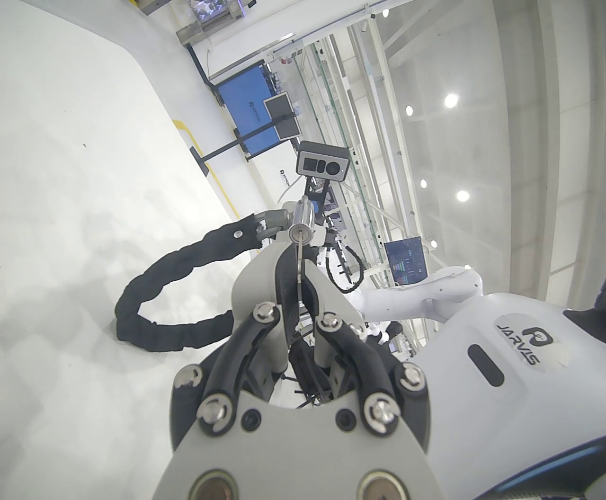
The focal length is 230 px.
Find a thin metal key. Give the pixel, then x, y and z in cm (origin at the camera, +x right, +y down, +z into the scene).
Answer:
(299,265), at (0.0, 0.3, 12.5)

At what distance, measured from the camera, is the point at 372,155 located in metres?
5.548

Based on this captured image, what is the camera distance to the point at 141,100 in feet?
1.506

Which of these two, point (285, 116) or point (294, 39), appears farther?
point (294, 39)

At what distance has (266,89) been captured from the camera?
385.6 cm

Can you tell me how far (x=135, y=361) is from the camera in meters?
0.244

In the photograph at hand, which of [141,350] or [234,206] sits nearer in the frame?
[141,350]

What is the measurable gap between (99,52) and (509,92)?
4954 mm

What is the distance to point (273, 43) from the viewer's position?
11.125 ft

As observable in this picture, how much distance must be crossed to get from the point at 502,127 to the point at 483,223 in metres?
1.847

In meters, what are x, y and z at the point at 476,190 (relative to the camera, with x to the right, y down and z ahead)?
(3.438, -1.378, 4.252)

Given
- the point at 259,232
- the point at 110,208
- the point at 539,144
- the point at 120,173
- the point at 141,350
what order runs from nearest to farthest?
the point at 259,232
the point at 141,350
the point at 110,208
the point at 120,173
the point at 539,144

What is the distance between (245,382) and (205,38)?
200.81 inches

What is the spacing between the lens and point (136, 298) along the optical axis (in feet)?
0.718

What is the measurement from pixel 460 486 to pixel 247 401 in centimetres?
41.8

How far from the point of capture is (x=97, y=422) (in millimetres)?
184

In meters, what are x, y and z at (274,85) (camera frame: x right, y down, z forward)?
(-0.439, -3.102, 3.896)

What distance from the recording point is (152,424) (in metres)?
0.232
